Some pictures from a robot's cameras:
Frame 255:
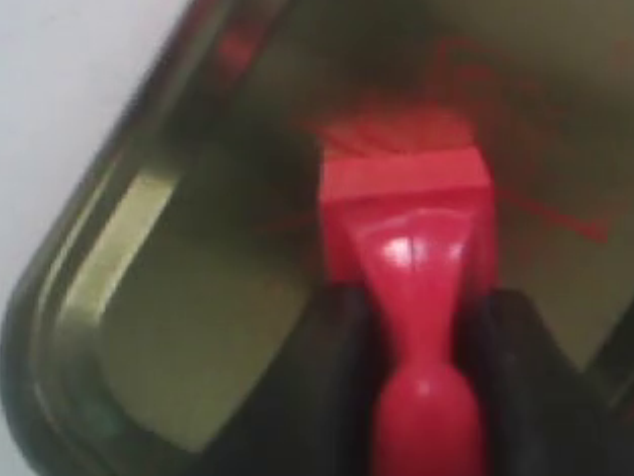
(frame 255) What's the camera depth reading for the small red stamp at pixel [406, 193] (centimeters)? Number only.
11.4
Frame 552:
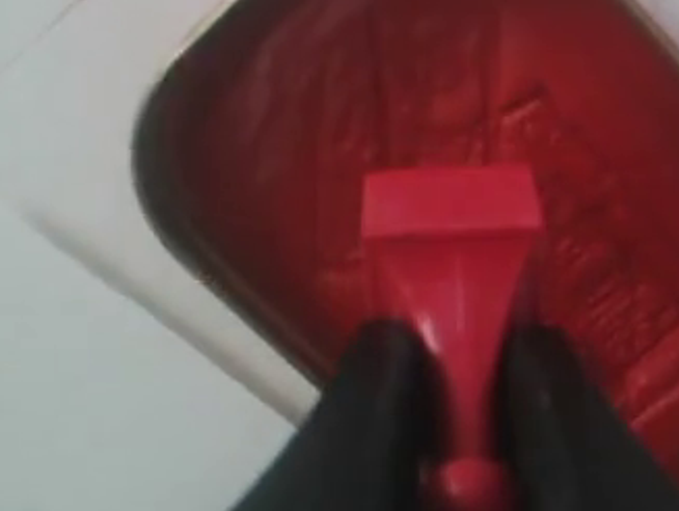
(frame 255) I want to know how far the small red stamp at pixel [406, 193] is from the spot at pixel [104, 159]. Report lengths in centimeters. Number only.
4.9
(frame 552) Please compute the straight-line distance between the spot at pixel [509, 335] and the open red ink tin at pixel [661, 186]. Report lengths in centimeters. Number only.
8.1
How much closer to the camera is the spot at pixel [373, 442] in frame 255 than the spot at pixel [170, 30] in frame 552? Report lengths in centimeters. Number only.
8.5
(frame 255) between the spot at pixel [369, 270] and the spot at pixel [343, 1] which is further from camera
spot at pixel [343, 1]
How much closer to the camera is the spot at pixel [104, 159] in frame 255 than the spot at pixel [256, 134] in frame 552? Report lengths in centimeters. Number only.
4.0
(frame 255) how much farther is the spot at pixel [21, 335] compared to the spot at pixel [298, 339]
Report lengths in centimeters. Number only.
4.4
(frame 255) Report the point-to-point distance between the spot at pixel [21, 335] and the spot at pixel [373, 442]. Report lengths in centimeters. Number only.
6.7
